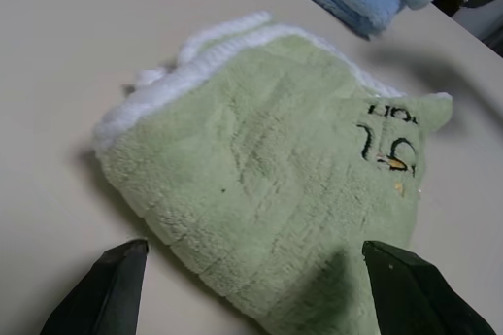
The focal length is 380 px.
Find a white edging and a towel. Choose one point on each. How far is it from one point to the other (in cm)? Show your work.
White edging: pixel (187, 76), depth: about 15.6 cm
Towel: pixel (265, 156), depth: about 14.8 cm
Difference across the image: about 4.6 cm
Depth difference = 15.6 - 14.8 = 0.8 cm
Straight-line distance = sqrt(difference across the image^2 + depth difference^2) = sqrt(4.6^2 + 0.8^2) = 4.7 cm
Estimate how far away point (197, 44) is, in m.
0.182
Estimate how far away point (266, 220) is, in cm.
13.7
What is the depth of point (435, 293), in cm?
8.5
